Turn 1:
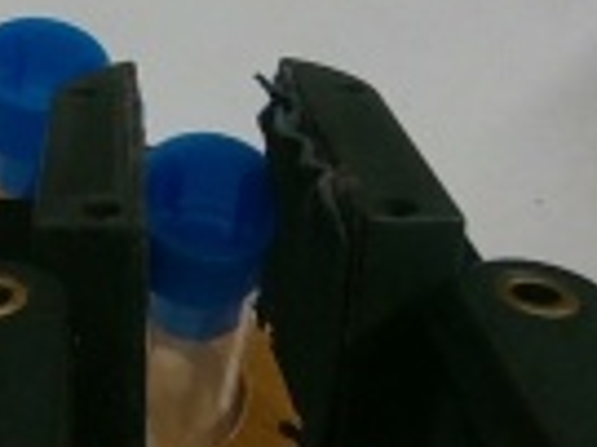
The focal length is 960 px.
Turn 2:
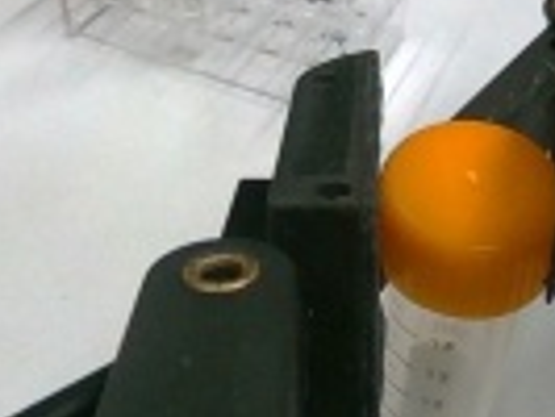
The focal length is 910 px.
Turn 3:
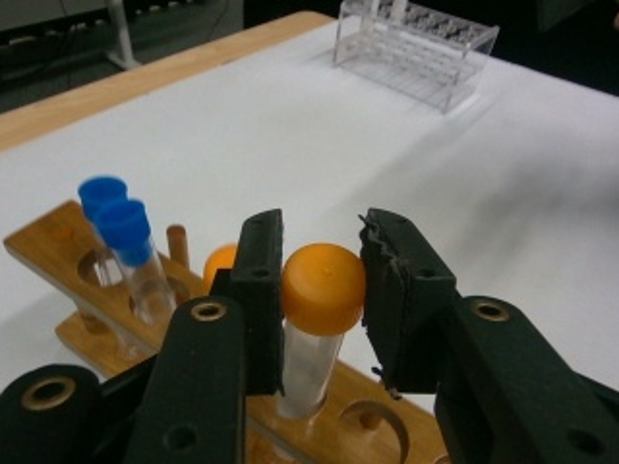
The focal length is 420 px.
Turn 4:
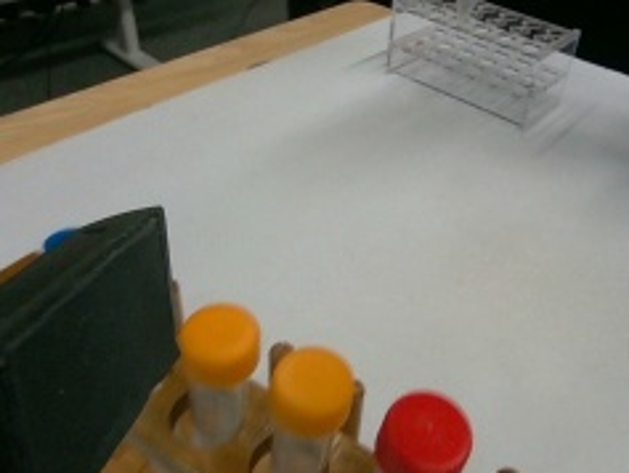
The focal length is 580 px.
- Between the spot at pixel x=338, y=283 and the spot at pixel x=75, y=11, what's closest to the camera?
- the spot at pixel x=338, y=283
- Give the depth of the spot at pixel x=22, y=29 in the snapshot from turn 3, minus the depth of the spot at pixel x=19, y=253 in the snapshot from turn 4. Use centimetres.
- 141.0 centimeters
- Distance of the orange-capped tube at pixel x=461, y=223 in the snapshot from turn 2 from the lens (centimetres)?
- ~9.5 centimeters
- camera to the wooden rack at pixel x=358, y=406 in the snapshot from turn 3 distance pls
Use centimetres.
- ~14.2 centimeters
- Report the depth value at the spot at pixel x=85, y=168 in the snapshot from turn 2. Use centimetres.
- ~40.3 centimeters
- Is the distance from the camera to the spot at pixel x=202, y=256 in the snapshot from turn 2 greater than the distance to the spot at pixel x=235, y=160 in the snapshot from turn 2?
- no
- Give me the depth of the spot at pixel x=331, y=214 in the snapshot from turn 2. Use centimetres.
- ~7.9 centimeters
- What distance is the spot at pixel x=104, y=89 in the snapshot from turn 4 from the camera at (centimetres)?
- ~55.9 centimeters
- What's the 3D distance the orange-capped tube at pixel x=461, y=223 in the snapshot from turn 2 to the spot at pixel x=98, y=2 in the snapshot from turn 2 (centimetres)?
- ~41.4 centimeters
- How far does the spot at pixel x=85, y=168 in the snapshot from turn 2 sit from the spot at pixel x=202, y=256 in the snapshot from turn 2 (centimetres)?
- ~33.6 centimeters
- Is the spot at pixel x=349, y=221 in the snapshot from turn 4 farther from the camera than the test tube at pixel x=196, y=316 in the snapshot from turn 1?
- yes
